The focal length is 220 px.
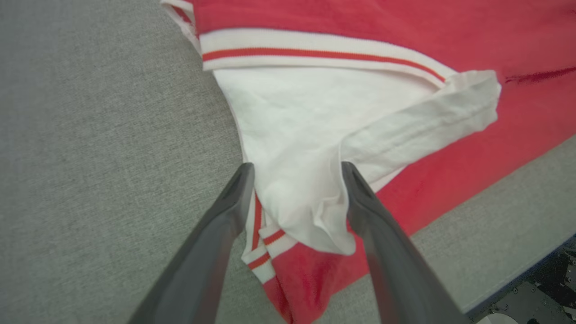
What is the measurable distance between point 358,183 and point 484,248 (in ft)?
0.377

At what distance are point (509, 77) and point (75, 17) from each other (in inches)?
12.39

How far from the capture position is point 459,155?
0.451 feet

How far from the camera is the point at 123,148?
0.124m

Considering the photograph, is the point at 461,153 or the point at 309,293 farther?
the point at 461,153

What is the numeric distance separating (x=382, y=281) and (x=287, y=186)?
0.061 meters

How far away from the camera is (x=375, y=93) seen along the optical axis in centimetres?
12.5

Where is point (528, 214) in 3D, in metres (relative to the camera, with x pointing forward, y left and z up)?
(0.140, -0.164, -0.041)

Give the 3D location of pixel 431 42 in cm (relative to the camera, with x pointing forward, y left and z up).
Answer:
(14.6, -9.8, 7.7)

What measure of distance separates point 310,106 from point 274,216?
0.202ft

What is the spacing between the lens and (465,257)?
131 mm

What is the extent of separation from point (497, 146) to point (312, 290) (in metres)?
0.150

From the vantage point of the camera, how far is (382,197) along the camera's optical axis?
0.125 m

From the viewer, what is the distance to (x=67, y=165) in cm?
12.1

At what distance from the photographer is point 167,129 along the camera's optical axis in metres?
0.129

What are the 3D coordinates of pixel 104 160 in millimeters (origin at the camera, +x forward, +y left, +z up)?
(122, 105, -3)

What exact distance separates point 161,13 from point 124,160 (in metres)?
0.105

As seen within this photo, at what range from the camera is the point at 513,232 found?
0.136 metres

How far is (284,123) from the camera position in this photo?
0.385ft

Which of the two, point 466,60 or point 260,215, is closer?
point 260,215
